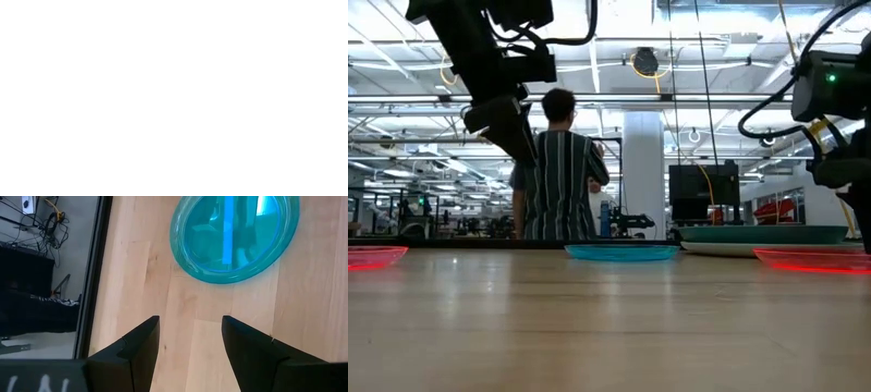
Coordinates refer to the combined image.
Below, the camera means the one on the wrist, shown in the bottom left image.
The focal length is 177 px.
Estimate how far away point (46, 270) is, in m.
2.13
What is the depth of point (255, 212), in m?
0.21
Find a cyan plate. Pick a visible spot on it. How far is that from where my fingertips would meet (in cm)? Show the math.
Where the fingertips would meet: pixel (191, 326), depth ≈ 11.0 cm
Cyan plate: pixel (234, 236), depth ≈ 22.4 cm
Ahead = object depth - fingertip depth = 22.4 - 11.0 = 11.4 cm
Right of the fingertips ≈ 6.5 cm
Down from the fingertips ≈ -9.5 cm
Total distance = √(ahead² + right² + down²) = √(11.4² + 6.5² + (-9.5)²) = 16.2 cm
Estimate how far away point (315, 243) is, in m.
0.18
